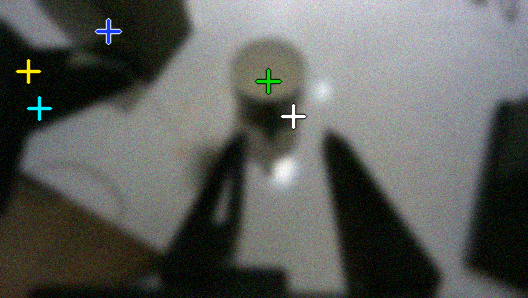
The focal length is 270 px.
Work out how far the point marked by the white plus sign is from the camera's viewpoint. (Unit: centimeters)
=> 36.1
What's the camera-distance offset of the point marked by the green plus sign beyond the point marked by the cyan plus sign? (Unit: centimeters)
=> 23.8
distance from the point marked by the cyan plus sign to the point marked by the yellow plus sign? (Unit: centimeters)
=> 1.7
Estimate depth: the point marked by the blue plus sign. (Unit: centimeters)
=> 32.3
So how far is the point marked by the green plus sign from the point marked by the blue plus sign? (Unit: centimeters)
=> 20.8
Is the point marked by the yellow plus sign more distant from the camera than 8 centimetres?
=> Yes
